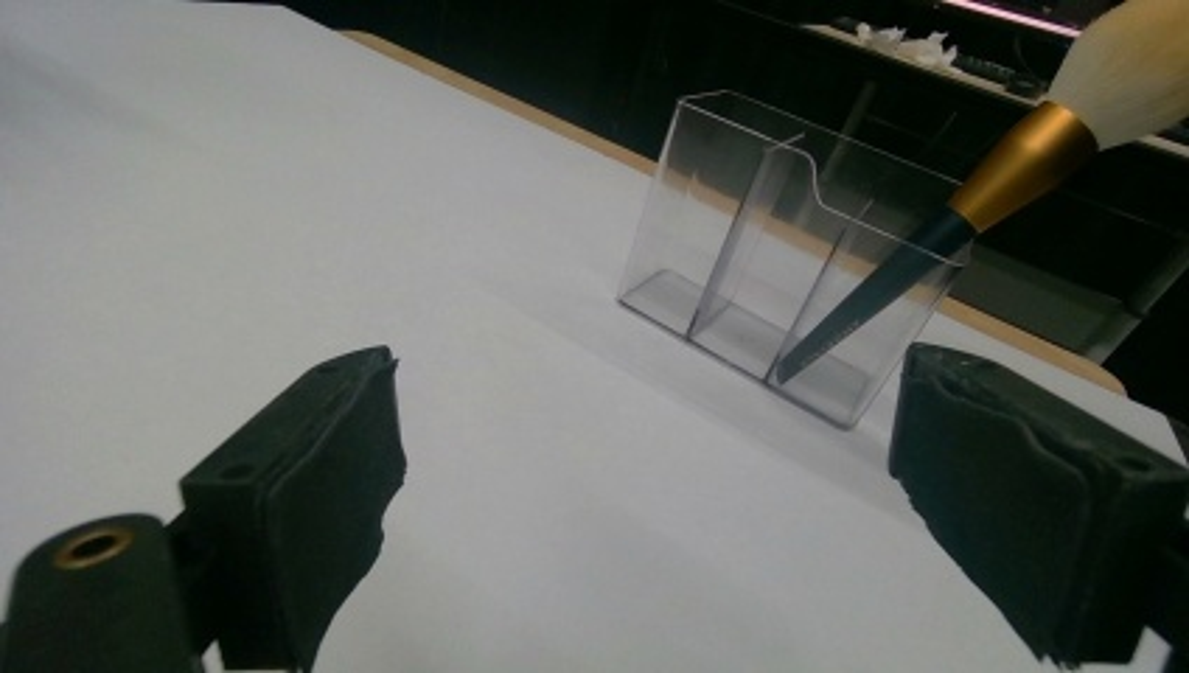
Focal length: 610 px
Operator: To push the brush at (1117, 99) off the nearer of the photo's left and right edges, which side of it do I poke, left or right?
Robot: Left
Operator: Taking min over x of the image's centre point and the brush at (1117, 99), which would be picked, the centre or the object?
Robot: The centre
